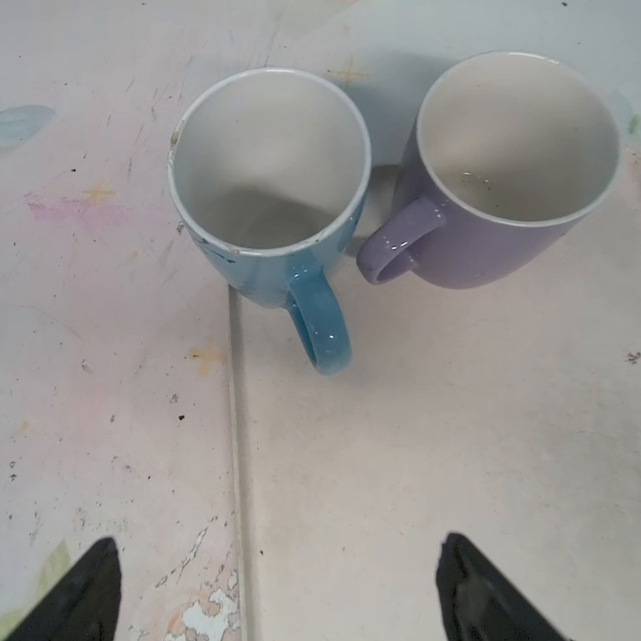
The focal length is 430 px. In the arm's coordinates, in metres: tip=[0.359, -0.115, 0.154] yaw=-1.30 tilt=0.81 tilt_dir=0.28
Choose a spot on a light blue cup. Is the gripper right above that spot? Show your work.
Light blue cup: pixel (270, 144)
Spot straight below the gripper: (283, 491)
Error right in the picture ≈ -0.005 m
Error up in the picture ≈ 0.154 m
Picture right, in the arm's axes = (cos(yaw), sin(yaw)) = (cos(-1.30), sin(-1.30)) = (0.267, -0.964)
Picture up, in the arm's axes = (-sin(yaw), cos(yaw)) = (0.964, 0.267)
Move = error right × picture right + error up × picture up = -0.005 × (0.267, -0.964) + 0.154 × (0.964, 0.267) = (0.147, 0.046) m
New position = tip + move = (0.359, -0.115) + (0.147, 0.046) = (0.506, -0.069) m
Distance to move = √(0.147² + 0.046²) = 0.154 m
Lined up (within 0.02 m)? 0.154 ≥ 0.02, so no
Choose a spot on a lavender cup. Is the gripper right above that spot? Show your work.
Lavender cup: pixel (512, 154)
Spot straight below the gripper: (283, 491)
Error right in the picture ≈ 0.137 m
Error up in the picture ≈ 0.171 m
Picture right, in the arm's axes = (cos(yaw), sin(yaw)) = (cos(-1.30), sin(-1.30)) = (0.267, -0.964)
Picture up, in the arm's axes = (-sin(yaw), cos(yaw)) = (0.964, 0.267)
Move = error right × picture right + error up × picture up = 0.137 × (0.267, -0.964) + 0.171 × (0.964, 0.267) = (0.201, -0.086) m
New position = tip + move = (0.359, -0.115) + (0.201, -0.086) = (0.560, -0.201) m
Distance to move = √(0.201² + (-0.086)²) = 0.219 m
Lined up (within 0.02 m)? 0.219 ≥ 0.02, so no
